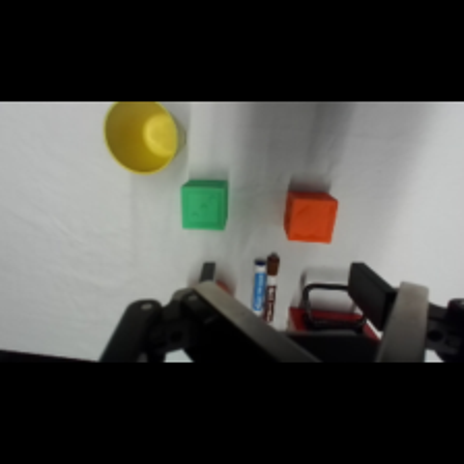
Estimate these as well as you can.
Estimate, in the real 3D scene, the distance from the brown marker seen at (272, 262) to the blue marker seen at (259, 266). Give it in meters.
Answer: 0.020 meters
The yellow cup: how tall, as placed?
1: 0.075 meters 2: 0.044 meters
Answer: 1
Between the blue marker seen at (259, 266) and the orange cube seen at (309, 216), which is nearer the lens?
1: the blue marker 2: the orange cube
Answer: 2
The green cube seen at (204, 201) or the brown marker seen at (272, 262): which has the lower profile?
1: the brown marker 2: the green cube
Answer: 1
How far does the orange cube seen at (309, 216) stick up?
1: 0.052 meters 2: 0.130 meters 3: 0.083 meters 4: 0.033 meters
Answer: 1
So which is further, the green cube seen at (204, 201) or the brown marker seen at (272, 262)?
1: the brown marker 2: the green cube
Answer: 1
